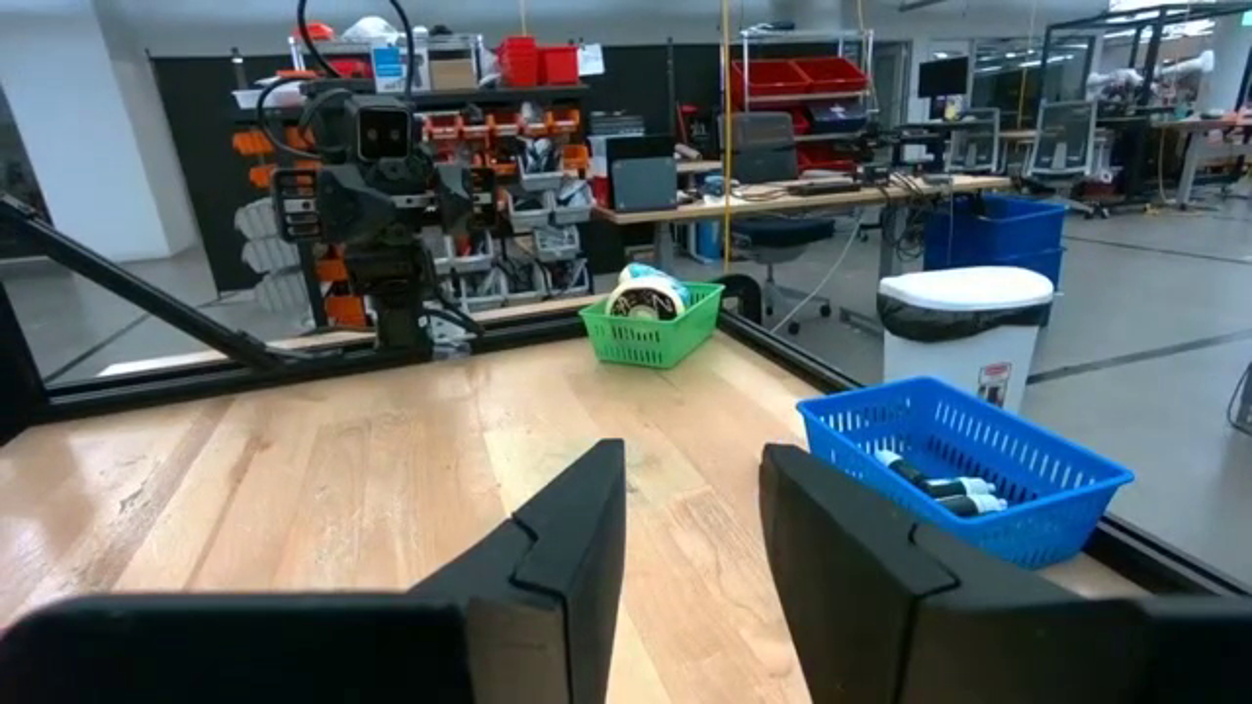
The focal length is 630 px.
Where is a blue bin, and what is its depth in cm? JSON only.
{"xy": [971, 241], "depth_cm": 283.5}
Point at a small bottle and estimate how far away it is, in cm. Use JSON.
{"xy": [967, 501], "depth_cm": 36.8}
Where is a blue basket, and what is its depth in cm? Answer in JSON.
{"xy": [920, 419], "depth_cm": 45.0}
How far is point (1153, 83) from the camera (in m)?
4.38
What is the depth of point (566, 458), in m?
0.49
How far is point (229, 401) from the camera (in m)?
0.65
